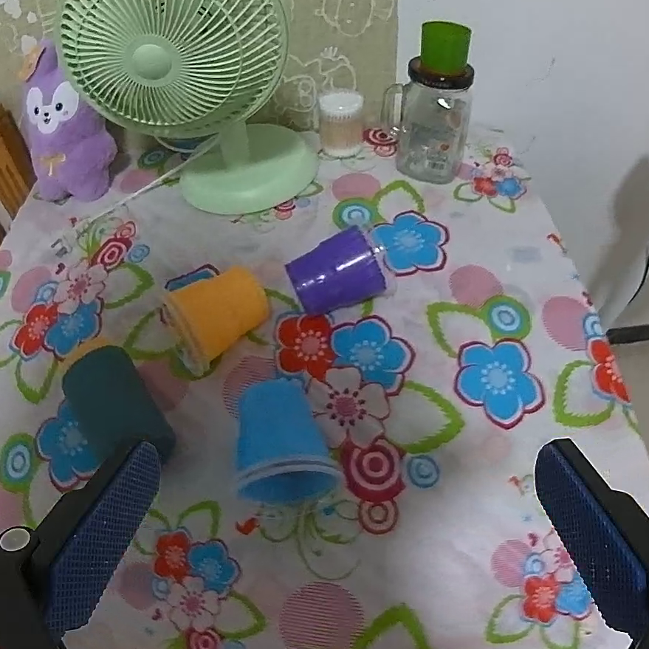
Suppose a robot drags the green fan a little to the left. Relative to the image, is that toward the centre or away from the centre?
away from the centre

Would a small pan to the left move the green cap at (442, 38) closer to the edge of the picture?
yes

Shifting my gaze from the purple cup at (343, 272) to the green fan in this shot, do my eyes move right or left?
left

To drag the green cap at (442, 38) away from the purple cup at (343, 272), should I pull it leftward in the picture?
no

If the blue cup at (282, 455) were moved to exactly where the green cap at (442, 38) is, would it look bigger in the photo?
no

